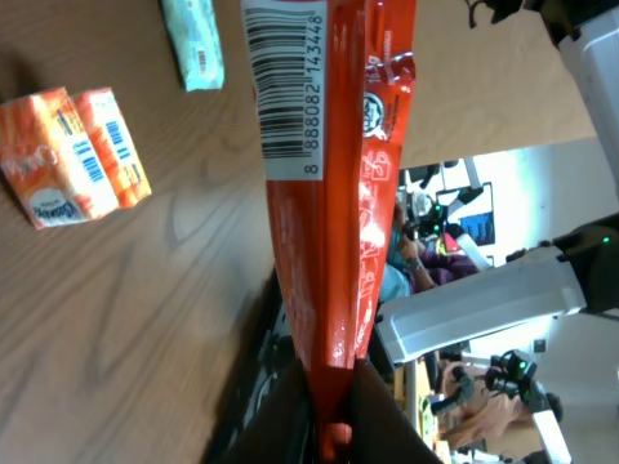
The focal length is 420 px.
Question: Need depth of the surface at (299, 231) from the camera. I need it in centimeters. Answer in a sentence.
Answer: The surface at (299, 231) is at a depth of 8.1 cm.

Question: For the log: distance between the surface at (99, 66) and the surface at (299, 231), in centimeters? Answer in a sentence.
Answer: The surface at (99, 66) and the surface at (299, 231) are 33.7 cm apart.

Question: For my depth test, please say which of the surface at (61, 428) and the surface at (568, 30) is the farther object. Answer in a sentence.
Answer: From the camera's viewpoint, the farther of the surface at (61, 428) and the surface at (568, 30) is the surface at (568, 30).

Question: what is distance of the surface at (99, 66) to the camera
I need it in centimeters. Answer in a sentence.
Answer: Relative to the camera, the surface at (99, 66) sits at a depth of 34.1 cm.

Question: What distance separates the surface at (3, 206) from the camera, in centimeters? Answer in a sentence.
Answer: The surface at (3, 206) is at a depth of 25.1 cm.

